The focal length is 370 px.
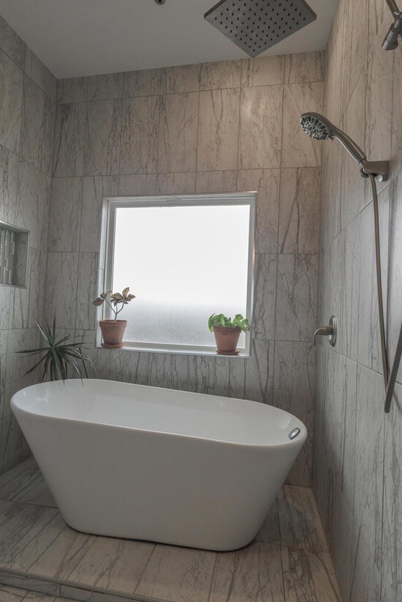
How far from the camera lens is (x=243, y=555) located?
5.78 feet

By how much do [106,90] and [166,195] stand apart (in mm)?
990

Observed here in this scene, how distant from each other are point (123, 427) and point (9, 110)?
2.19m

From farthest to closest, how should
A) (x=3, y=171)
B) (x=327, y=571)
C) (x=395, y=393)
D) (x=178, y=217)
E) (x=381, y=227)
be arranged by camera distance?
(x=178, y=217), (x=3, y=171), (x=327, y=571), (x=381, y=227), (x=395, y=393)

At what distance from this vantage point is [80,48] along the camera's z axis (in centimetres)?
261

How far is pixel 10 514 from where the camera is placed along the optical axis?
6.57 feet

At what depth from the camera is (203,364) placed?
2636mm

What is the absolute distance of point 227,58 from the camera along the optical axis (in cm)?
268

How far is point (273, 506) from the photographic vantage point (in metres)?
2.22

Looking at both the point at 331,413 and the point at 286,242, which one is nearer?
the point at 331,413

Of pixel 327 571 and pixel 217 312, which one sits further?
pixel 217 312

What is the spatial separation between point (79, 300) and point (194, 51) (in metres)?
1.97

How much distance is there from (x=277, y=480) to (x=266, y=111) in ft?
7.66

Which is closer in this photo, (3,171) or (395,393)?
(395,393)

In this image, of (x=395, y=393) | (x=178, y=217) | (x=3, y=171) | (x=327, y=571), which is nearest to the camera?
(x=395, y=393)

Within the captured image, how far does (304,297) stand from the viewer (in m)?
2.54

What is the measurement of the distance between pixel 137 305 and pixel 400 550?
2.32 meters

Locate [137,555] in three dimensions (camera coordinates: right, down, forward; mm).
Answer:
(-296, 1174, 1724)

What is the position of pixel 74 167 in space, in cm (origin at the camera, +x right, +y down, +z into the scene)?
(-99, -105, 292)

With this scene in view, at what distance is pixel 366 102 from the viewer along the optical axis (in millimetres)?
1423

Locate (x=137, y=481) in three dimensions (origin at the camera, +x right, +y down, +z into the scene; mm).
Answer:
(-287, 819, 1691)

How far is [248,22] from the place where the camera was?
3.69 feet

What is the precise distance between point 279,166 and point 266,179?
0.39ft
